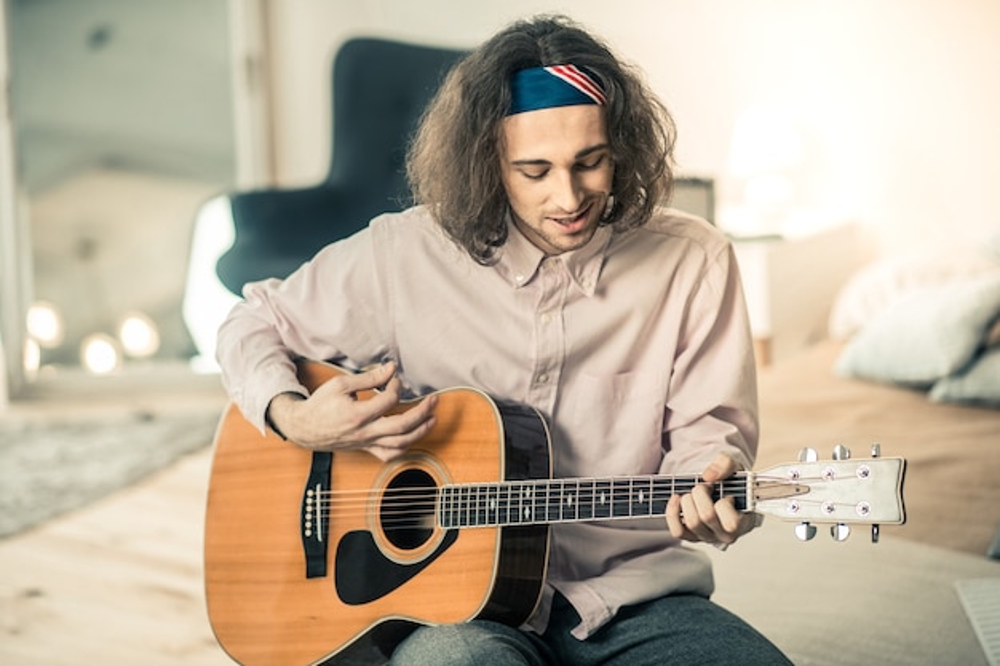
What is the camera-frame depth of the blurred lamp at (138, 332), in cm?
441.4
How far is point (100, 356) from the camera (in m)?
4.391
